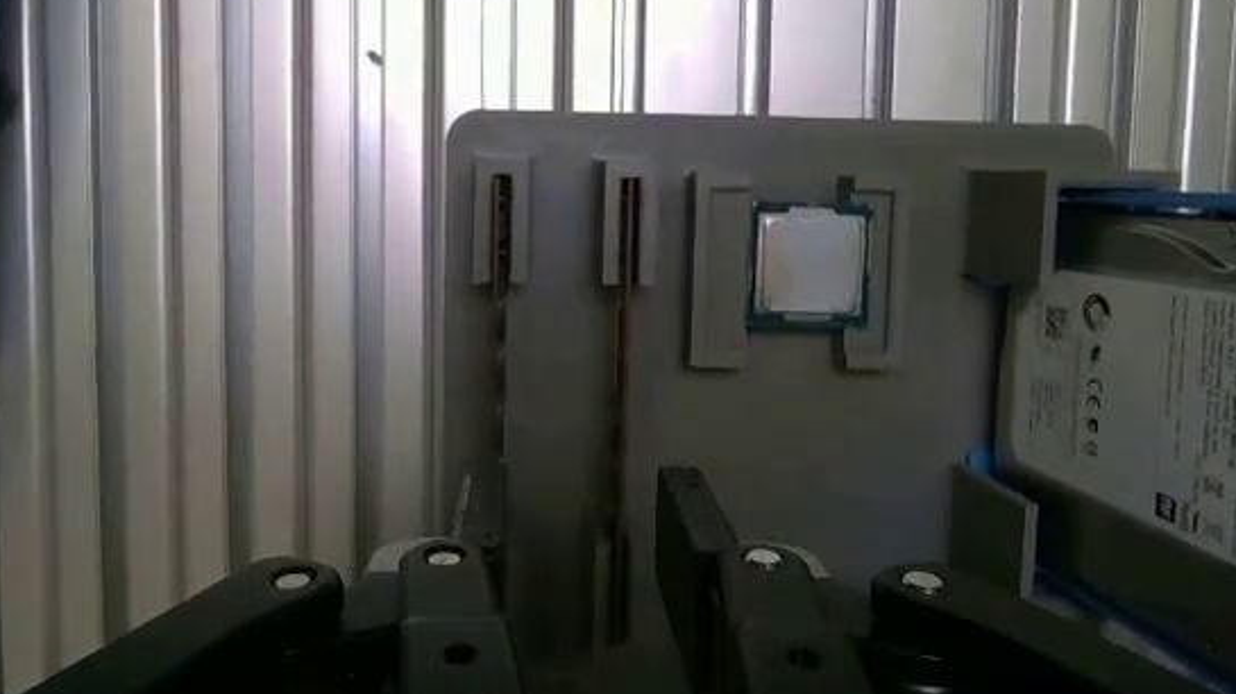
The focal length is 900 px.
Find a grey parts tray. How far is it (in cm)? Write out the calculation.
Location: (826, 436)
Edge pixels: (444, 383), (988, 397)
Apparent size = sqrt((988 - 444)**2 + (397 - 383)**2) = 544 px
Actual size ~ 17.0 cm
Distance = focal length * actual size / apparent size = 900 * 17.0 / 544 = 28.1 cm
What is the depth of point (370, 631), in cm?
10.5
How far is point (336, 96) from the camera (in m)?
0.27
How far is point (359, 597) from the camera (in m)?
0.11
